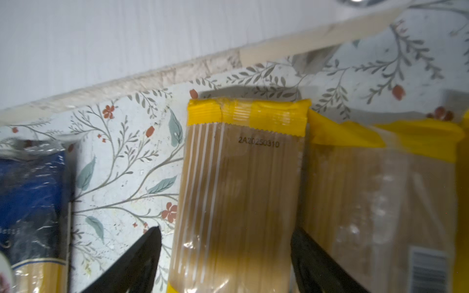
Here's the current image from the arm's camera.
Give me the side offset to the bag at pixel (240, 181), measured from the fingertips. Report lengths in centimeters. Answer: 1.0 right
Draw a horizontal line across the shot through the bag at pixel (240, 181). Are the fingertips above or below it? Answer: below
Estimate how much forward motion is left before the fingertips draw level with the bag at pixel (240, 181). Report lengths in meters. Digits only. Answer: 0.023
